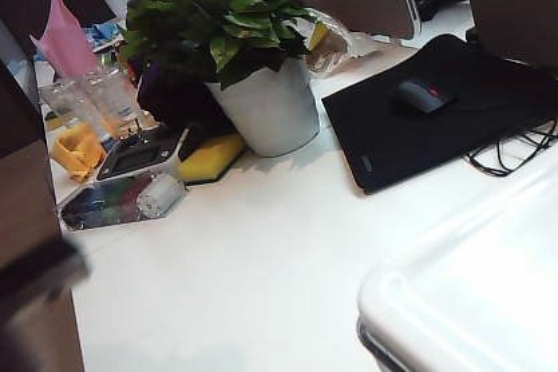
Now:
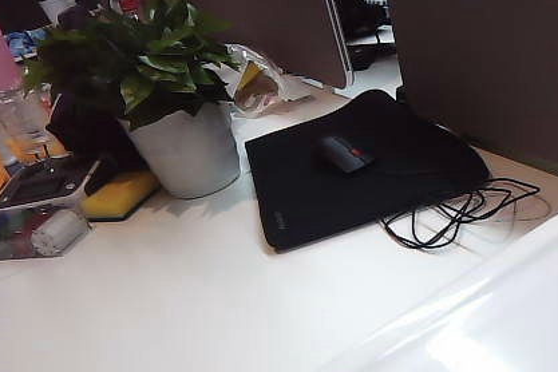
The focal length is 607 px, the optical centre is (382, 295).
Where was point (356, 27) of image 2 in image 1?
out of view
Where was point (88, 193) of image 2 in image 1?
[182, 158]
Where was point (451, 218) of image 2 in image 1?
[537, 145]
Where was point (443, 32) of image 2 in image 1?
out of view
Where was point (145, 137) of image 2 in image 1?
[233, 96]
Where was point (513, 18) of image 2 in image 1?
out of view
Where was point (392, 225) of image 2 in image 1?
[478, 157]
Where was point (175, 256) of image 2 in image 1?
[270, 206]
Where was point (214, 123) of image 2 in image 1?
[296, 79]
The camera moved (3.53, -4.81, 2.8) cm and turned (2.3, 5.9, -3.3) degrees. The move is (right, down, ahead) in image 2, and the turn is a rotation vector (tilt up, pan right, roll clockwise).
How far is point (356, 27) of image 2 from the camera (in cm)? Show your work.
In image 1: out of view, so can't triangulate
Depth by eye ≈ 135.0 cm
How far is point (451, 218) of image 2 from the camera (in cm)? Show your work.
In image 1: (537, 145)
Lens distortion: small
With the camera's turn undone = (537, 145) rotated by (-2.3, -5.9, 3.3) degrees = (478, 181)
Parallax in y = 181 − 218 = -37 px
Pixels from centre = 181 − 295 = -114 px
Depth = (focal length × move down − pixels from centre × move ahead) ÷ parallax = (607 × (-4.81) − (-114) × 2.8) ÷ (-37) = (-2919.67 − (-319.2)) ÷ (-37) = -2600.47 ÷ (-37) = 70.3 cm
